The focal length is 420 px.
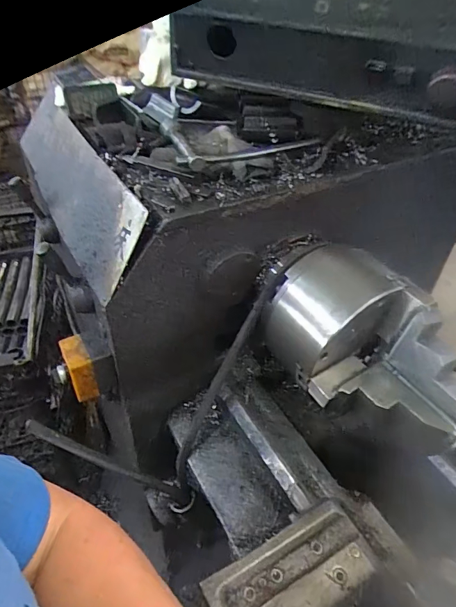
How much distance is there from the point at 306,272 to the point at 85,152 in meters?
0.372

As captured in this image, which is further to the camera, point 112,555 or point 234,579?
point 234,579

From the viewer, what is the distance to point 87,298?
614mm

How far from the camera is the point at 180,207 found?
1.708ft

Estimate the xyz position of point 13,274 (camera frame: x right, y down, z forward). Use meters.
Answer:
(-0.775, -0.104, 1.502)

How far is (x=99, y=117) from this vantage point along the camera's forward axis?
0.661 m

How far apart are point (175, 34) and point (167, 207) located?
24.8cm

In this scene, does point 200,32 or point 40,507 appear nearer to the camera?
point 40,507

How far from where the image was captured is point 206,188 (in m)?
0.558

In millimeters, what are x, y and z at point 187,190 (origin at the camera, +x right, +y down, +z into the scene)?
(-52, -143, 527)

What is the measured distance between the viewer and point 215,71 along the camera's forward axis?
578mm

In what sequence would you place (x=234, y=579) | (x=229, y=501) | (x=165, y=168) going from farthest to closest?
(x=229, y=501) > (x=165, y=168) > (x=234, y=579)

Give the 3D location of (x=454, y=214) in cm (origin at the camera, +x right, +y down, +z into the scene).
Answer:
(46.9, -18.4, 86.1)

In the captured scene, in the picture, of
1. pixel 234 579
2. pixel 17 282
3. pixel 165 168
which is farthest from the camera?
pixel 17 282

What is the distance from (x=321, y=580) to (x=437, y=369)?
0.274 meters

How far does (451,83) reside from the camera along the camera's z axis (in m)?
0.495

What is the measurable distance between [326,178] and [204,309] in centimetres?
26.0

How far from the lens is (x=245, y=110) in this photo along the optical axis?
77.9 centimetres

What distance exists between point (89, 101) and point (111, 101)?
70mm

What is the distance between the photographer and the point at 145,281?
541mm

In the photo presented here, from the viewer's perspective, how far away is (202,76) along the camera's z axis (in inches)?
23.72

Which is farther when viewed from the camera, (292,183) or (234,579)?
(292,183)
